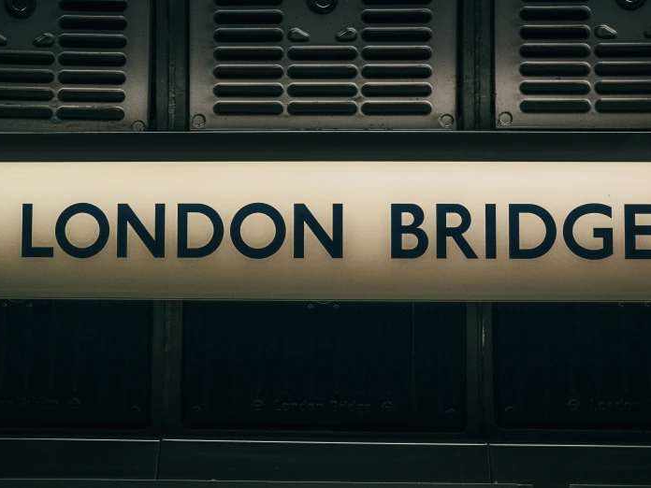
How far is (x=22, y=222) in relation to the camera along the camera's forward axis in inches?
95.8

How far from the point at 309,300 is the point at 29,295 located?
3.49ft

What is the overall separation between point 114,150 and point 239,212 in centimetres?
54

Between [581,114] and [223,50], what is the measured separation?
1446mm

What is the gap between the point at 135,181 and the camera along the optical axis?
2.43 m

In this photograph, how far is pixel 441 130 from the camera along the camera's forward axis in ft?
8.11

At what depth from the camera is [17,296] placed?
242 centimetres

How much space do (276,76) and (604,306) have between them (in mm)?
1577

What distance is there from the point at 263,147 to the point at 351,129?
364mm

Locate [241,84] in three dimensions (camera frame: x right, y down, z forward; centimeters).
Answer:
(-34, -64, 255)

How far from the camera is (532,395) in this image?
8.10 ft

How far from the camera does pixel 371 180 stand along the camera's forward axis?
2408 mm

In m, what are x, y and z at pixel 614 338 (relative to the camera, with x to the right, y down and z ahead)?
(1.12, 0.37, 2.47)

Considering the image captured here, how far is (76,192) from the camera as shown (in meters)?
2.44

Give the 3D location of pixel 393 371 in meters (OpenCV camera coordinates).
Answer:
(0.27, 0.50, 2.50)

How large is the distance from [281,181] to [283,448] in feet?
3.37

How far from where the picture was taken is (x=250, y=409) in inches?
98.7

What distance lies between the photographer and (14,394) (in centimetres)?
251
